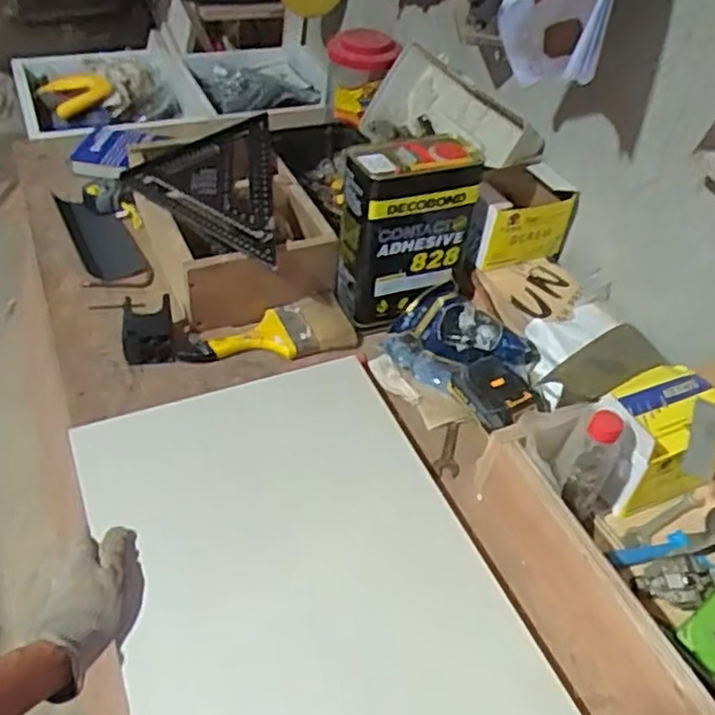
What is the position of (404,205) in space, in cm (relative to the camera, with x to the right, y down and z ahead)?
(5.8, -19.0, 88.4)

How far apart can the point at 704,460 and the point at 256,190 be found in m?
0.70

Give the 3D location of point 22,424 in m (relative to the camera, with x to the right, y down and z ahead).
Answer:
(-0.911, 0.183, 1.924)

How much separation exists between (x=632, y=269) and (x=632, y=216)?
0.07 metres

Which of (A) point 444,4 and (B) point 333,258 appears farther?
(A) point 444,4

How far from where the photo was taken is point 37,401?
1956 mm

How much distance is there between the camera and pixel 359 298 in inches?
38.74

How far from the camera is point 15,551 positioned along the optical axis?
5.295 feet

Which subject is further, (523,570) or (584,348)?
(584,348)

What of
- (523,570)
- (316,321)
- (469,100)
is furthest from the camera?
(469,100)

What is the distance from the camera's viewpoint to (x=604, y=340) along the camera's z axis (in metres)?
0.92

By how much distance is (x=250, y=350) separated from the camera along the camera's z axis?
95.4 cm

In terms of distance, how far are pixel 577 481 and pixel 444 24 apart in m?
0.90

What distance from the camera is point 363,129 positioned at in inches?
51.93

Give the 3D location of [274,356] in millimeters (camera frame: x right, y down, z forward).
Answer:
(-112, -1, 953)

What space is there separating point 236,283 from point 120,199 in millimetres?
334

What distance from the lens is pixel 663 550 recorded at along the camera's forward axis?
74.9 centimetres

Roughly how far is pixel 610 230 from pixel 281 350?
1.566 feet

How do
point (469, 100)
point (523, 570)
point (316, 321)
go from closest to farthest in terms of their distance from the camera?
point (523, 570) < point (316, 321) < point (469, 100)

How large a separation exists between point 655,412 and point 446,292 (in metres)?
0.34

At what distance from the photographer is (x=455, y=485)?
0.84 m

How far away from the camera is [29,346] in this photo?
2.08m

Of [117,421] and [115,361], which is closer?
[117,421]
